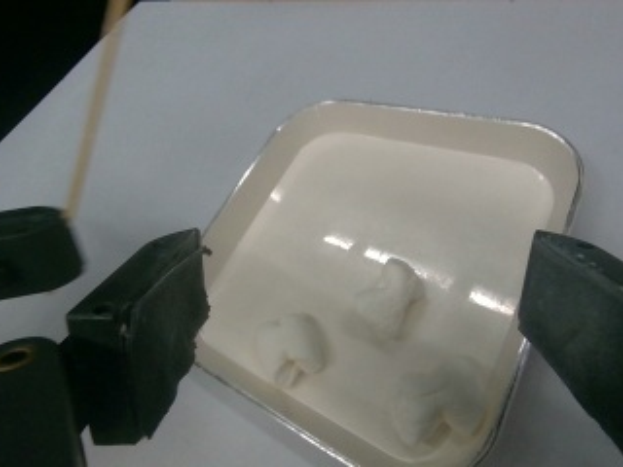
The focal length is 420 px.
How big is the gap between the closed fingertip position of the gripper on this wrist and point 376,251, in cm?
8.0

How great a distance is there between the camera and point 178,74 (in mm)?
352

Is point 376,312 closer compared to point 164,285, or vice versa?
point 164,285

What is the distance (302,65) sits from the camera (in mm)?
293

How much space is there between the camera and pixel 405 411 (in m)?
0.146

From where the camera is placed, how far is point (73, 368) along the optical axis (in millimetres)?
64

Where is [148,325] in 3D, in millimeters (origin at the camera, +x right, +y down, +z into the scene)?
(-26, 15, 69)

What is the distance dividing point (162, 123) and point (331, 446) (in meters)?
0.261

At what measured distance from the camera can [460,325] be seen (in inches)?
6.27

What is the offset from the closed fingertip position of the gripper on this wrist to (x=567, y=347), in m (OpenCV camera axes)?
(0.038, 0.016, -0.032)

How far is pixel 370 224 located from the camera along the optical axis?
0.199m

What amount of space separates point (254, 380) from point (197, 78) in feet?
0.831

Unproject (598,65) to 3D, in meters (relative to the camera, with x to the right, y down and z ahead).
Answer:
(0.140, -0.082, 0.201)

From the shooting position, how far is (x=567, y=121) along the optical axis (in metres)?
0.191

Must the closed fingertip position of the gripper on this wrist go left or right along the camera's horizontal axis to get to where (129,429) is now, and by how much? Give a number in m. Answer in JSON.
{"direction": "left", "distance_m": 0.040}

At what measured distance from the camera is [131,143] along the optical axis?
322mm

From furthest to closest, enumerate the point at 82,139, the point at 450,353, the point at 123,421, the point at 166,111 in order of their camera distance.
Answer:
the point at 82,139, the point at 166,111, the point at 450,353, the point at 123,421

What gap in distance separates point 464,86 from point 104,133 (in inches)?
10.89

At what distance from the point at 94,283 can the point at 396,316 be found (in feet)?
0.605

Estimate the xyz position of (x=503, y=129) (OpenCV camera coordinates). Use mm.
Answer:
(84, -45, 182)

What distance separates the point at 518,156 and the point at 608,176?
0.035 meters

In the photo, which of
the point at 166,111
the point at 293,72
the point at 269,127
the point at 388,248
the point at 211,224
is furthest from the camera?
the point at 166,111

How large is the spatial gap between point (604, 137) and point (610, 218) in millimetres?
42

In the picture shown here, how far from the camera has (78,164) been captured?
1.095 ft

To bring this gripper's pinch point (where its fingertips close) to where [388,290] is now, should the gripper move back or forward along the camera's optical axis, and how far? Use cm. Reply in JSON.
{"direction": "forward", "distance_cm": 5.7}

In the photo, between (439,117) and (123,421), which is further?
(439,117)
